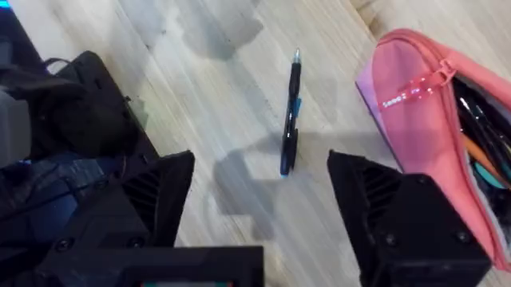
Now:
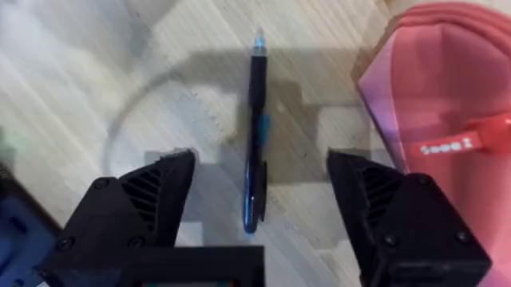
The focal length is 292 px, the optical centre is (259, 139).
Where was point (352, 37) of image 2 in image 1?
[354, 56]
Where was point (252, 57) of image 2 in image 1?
[292, 64]
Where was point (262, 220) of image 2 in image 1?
[292, 168]
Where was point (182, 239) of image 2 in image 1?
[238, 181]
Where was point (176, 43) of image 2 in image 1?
[250, 57]
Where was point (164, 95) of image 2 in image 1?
[239, 86]
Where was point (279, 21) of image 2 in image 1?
[310, 46]
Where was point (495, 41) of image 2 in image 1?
[414, 45]
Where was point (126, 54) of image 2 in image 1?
[220, 62]
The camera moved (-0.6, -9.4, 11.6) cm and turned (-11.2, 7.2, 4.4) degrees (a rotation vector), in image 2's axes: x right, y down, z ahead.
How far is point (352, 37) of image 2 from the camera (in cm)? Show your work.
Same point in image 1: (354, 56)
Lens distortion: small
Without the rotation = (354, 56) rotated by (11.2, -7.2, -4.4) degrees = (312, -13)
Shift in y = -13 − 37 = -50 px
Pixels from centre = -13 − 139 = -152 px
Depth = (focal length × move down − pixels from centre × move ahead) ÷ shift = (292 × (-9.4) − (-152) × 11.6) ÷ (-50) = (-2744.8 − (-1763.2)) ÷ (-50) = -981.6 ÷ (-50) = 19.6 cm
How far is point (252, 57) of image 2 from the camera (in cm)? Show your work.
Same point in image 1: (292, 64)
Lens distortion: small
Without the rotation = (292, 64) rotated by (11.2, -7.2, -4.4) degrees = (248, -1)
Shift in y = -1 − 57 = -58 px
Pixels from centre = -1 − 139 = -140 px
Depth = (focal length × move down − pixels from centre × move ahead) ÷ shift = (292 × (-9.4) − (-140) × 11.6) ÷ (-58) = (-2744.8 − (-1624)) ÷ (-58) = -1120.8 ÷ (-58) = 19.3 cm
